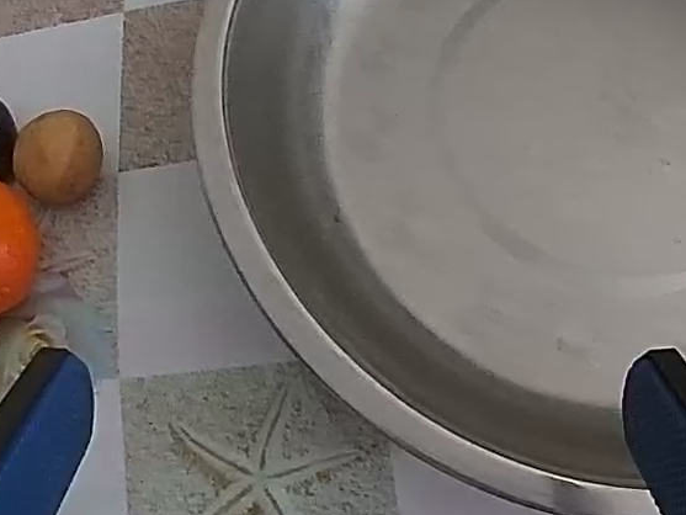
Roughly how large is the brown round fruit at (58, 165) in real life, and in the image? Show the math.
True span ≈ 2.6 cm
Opposite edges: (58, 110), (58, 205)
Span in the image = 205 - 110 = 95 px
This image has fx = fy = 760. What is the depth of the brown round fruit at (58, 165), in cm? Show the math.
Distance from the camera = focal length × true span / span in the image = 760 × 2.6 / 95 = 20.8 cm
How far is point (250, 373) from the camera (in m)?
0.183
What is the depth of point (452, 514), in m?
0.162
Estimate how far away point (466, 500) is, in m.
0.163
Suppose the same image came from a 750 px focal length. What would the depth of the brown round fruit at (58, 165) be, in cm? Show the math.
Distance from the camera = focal length × true span / span in the image = 750 × 2.6 / 95 = 20.5 cm
